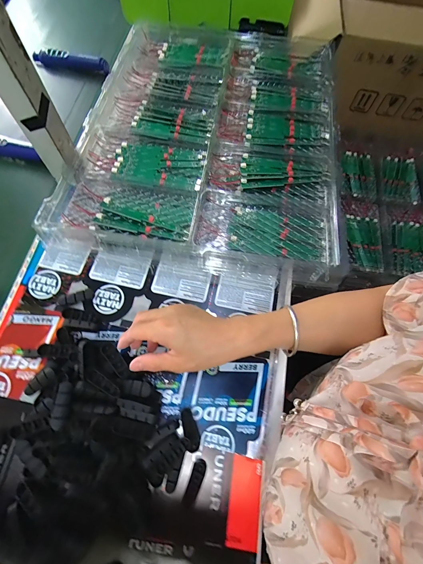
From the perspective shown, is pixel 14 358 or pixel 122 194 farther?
pixel 122 194

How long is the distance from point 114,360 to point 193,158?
0.341 metres

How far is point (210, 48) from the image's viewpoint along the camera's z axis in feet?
2.004

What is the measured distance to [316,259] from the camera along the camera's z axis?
388 mm

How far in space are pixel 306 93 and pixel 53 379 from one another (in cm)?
66.5

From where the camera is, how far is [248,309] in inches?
15.20

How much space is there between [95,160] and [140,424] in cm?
40.2

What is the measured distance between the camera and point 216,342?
0.936 feet

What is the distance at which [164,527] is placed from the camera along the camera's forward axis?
0.969 ft

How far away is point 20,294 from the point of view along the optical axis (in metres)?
0.385

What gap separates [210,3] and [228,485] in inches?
39.85

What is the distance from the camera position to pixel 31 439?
0.305 meters

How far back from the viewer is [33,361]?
0.352m

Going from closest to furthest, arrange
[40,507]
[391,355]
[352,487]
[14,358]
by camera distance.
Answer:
[352,487], [391,355], [40,507], [14,358]

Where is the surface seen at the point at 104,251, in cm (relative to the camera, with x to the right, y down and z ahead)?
(-16.1, -4.6, 40.5)

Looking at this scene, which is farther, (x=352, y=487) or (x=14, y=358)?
(x=14, y=358)

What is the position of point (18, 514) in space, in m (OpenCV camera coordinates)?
(-0.206, 0.247, 0.286)

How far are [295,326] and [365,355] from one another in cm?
7.5

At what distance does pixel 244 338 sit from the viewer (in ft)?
0.945

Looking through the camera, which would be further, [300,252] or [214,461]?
[300,252]

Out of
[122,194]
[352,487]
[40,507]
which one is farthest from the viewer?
[122,194]

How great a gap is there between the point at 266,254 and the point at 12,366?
1.219 feet

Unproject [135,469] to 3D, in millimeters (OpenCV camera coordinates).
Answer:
(-84, 207, 296)
